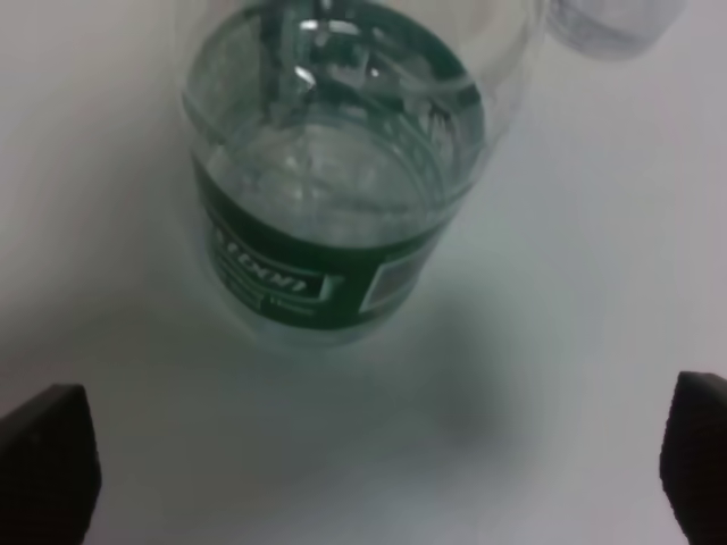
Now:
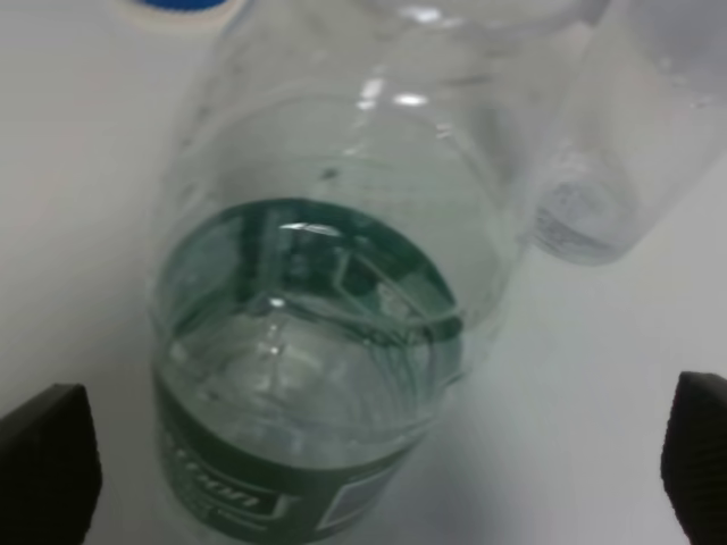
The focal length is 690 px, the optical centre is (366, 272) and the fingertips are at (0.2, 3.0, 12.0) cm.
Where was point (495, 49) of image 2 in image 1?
out of view
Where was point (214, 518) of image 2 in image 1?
[267, 307]
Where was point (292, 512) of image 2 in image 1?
[337, 294]
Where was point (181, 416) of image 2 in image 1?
[228, 209]
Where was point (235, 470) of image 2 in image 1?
[282, 255]
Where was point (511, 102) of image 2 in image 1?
out of view
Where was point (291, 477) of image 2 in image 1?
[333, 257]
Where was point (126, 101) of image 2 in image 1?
out of view
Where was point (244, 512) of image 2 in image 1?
[294, 297]
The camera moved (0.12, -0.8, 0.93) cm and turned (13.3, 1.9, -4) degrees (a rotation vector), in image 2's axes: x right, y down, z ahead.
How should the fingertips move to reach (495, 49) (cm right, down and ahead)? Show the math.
In image 1: out of view, so can't triangulate
Depth by eye ≈ 33.8 cm
Right of the camera = (x - centre x) * depth / focal length = (495 - 366) * 33.8 / 690 = 6.3 cm
Down from the camera = (y - centre y) * depth / focal length = (49 - 272) * 33.8 / 690 = -10.9 cm
From the fingertips = (right, down, depth) - fingertips = (6.3, -10.9, 33.8) - (0.2, 3.0, 12.0) = (6.1, -13.9, 21.8) cm
Between the fingers? no
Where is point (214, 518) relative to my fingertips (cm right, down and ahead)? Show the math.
In image 1: (267, 307)
Lens distortion: small
Corrected for the turn = (267, 307) rotated by (-13.3, -1.9, 4) degrees = (231, 465)
Shift in y = 465 - 518 = -53 px
Pixels from centre = 465 - 272 = 193 px
Depth = (focal length * move down - pixels from centre * move ahead) / shift = (690 * (-0.8) - 193 * 0.93) / (-53) = (-552 - 179.49) / (-53) = -731.49 / (-53) = 13.8 cm
Right of the camera = (x - centre x) * depth / focal length = (214 - 366) * 13.8 / 690 = -3.0 cm
Down from the camera = (y - centre y) * depth / focal length = (518 - 272) * 13.8 / 690 = 4.9 cm
From the fingertips = (right, down, depth) - fingertips = (-3.0, 4.9, 13.8) - (0.2, 3.0, 12.0) = (-3.2, 1.9, 1.8) cm
Between the fingers? no
